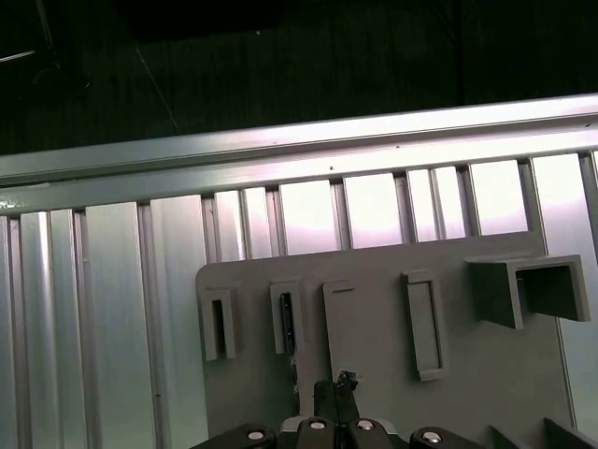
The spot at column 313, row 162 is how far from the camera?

0.227 m

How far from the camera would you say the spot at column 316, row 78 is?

1.057 m

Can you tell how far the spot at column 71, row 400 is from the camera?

0.214 m

